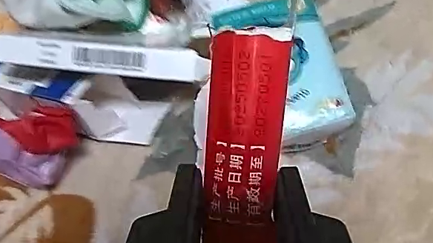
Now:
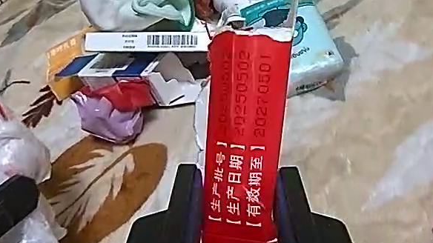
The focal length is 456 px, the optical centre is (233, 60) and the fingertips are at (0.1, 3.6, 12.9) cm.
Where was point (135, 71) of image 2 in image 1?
[57, 92]
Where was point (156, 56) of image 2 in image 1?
[85, 76]
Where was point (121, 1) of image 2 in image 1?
out of view
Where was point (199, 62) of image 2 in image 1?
[143, 85]
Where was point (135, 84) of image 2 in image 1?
[54, 117]
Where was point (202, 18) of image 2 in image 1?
[159, 14]
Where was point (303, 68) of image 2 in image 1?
[299, 122]
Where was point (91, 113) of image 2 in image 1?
out of view
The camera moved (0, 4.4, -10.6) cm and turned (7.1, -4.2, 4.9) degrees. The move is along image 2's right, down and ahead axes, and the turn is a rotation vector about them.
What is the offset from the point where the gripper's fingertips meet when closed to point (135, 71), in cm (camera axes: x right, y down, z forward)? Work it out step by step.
Same point in image 1: (57, 92)
Lens distortion: large, but it mostly cancels out here
Corrected for the turn = (57, 92) rotated by (-7.1, 4.2, -4.9) degrees = (97, 162)
Disparity in y = 162 - 71 = 91 px
Pixels from centre = 162 - 60 = 102 px
Depth = (focal length * move down - pixels from centre * move ahead) / disparity = (456 * 4.4 - 102 * (-10.6)) / 91 = (2006.4 - (-1081.2)) / 91 = 3087.6 / 91 = 33.9 cm
Right of the camera = (x - centre x) * depth / focal length = (135 - 233) * 33.9 / 456 = -7.3 cm
Down from the camera = (y - centre y) * depth / focal length = (71 - 60) * 33.9 / 456 = 0.8 cm
Offset = (right, down, depth) - fingertips = (-7.3, 0.8, 33.9) - (0.1, 3.6, 12.9) = (-7.4, -2.8, 21.0) cm
If I closed now, would that point be between the fingertips? no
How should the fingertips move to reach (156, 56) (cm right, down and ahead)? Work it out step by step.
Same point in image 1: (85, 76)
Lens distortion: small
Corrected for the turn = (85, 76) rotated by (-7.1, 4.2, -4.9) degrees = (124, 143)
Disparity in y = 143 - 56 = 87 px
Pixels from centre = 143 - 60 = 83 px
Depth = (focal length * move down - pixels from centre * move ahead) / disparity = (456 * 4.4 - 83 * (-10.6)) / 87 = (2006.4 - (-879.8)) / 87 = 2886.2 / 87 = 33.2 cm
Right of the camera = (x - centre x) * depth / focal length = (156 - 233) * 33.2 / 456 = -5.6 cm
Down from the camera = (y - centre y) * depth / focal length = (56 - 60) * 33.2 / 456 = -0.3 cm
Offset = (right, down, depth) - fingertips = (-5.6, -0.3, 33.2) - (0.1, 3.6, 12.9) = (-5.7, -3.9, 20.3) cm
If I closed now, would that point be between the fingertips? no
